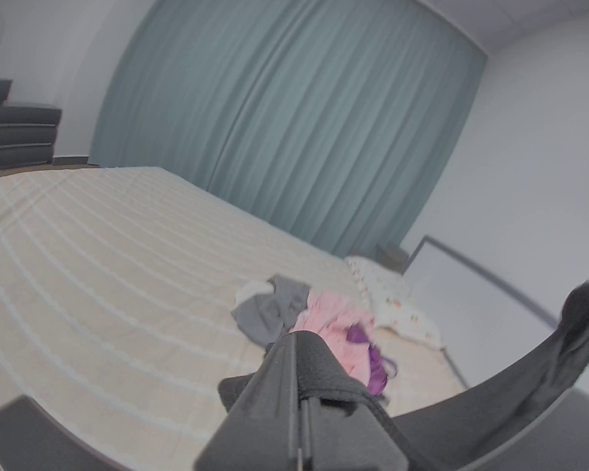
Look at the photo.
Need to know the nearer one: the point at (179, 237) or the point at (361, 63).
The point at (179, 237).

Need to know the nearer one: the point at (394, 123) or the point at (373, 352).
The point at (373, 352).

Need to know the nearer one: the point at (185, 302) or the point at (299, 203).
The point at (185, 302).

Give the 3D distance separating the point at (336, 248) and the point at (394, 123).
Approximately 115cm.

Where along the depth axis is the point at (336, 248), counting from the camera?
Approximately 170cm.

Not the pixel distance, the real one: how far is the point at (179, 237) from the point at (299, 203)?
Approximately 106cm.

